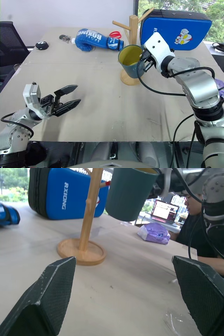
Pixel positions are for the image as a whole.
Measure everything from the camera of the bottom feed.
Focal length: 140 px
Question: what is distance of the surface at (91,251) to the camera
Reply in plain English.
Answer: 34.4cm from the camera.

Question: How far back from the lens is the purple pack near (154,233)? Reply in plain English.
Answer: 57.4cm, roughly.

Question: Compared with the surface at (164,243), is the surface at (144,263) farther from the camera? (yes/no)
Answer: no

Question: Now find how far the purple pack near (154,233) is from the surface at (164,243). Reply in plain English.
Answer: It comes to 8.0cm.

